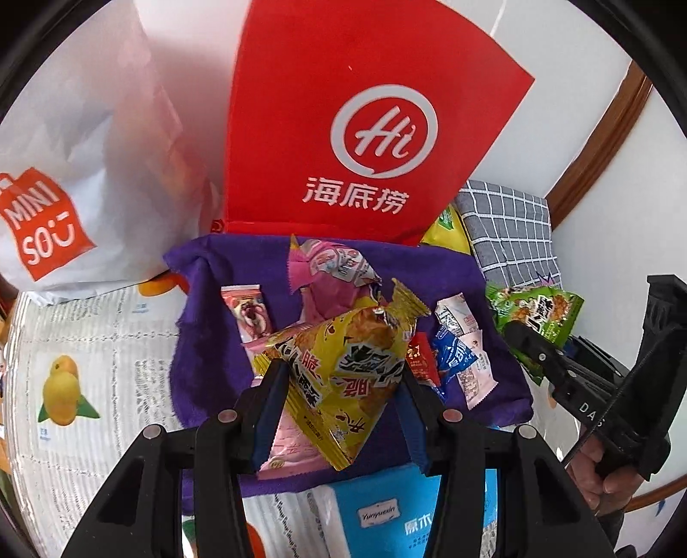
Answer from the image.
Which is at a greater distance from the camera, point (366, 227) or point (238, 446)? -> point (366, 227)
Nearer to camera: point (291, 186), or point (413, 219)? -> point (291, 186)
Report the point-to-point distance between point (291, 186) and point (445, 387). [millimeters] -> 230 millimeters
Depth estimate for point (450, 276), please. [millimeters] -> 313 millimeters
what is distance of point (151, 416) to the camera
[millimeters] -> 150 millimeters
